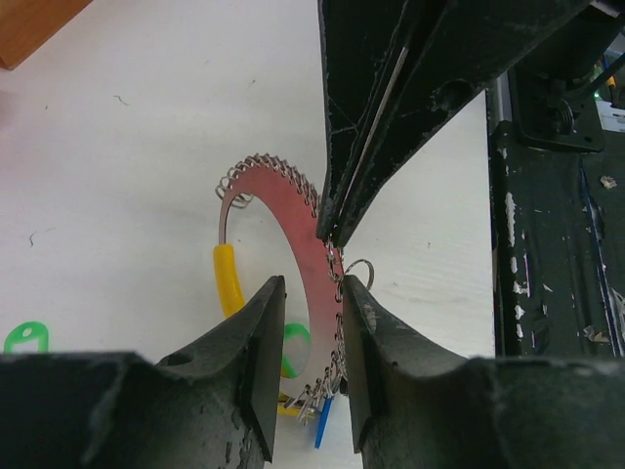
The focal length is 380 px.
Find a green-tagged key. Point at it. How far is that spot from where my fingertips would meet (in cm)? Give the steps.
Where the fingertips would meet: at (312, 283), depth ≈ 14.9 cm
Green-tagged key: at (31, 331), depth ≈ 21.9 cm
Forward = object depth − fingertip depth = 21.9 − 14.9 = 7.0 cm
Right of the fingertips ≈ -16.5 cm
Down from the fingertips ≈ 3.8 cm
Total distance = √(forward² + right² + down²) = √(7.0² + (-16.5)² + 3.8²) = 18.3 cm
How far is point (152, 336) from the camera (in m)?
0.222
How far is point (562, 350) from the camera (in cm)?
22.9
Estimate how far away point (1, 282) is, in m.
0.233
